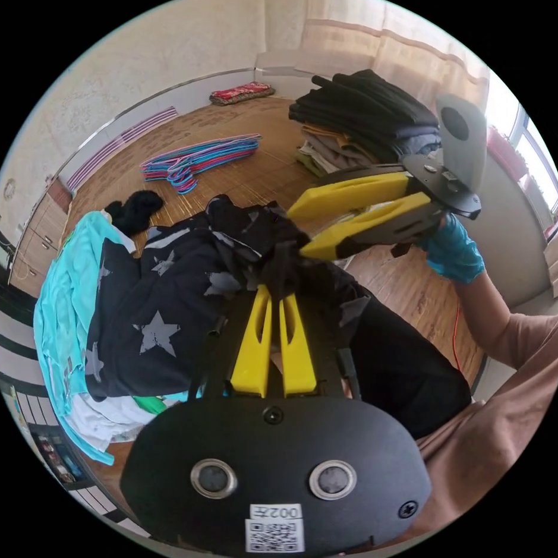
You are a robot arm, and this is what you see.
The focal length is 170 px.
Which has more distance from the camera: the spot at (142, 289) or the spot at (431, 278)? the spot at (431, 278)
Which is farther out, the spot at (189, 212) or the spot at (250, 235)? the spot at (189, 212)
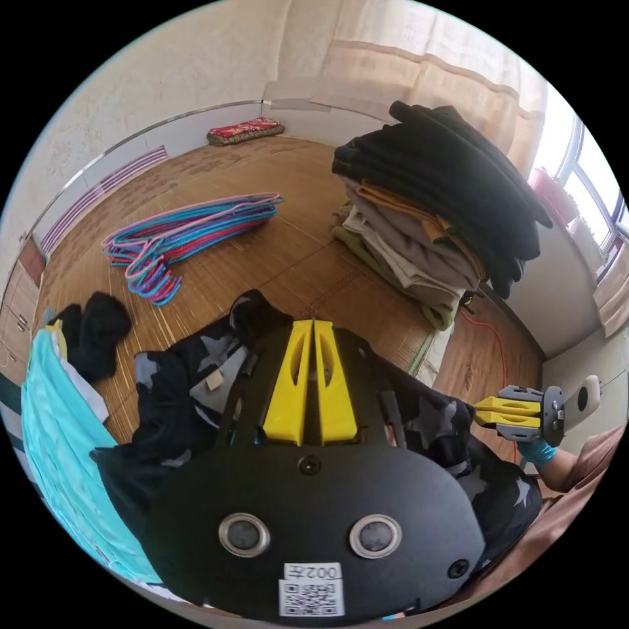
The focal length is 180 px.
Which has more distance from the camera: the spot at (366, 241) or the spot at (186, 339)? the spot at (366, 241)
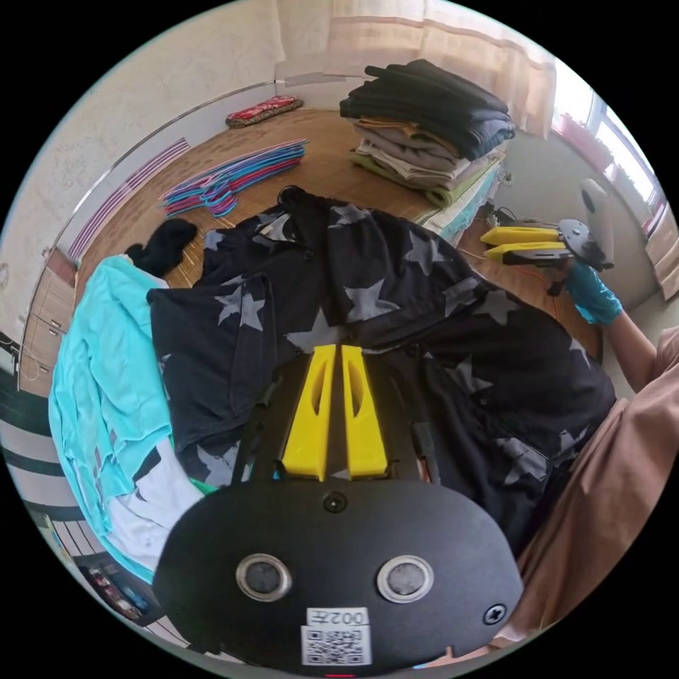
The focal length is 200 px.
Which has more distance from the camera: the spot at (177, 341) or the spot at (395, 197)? the spot at (395, 197)
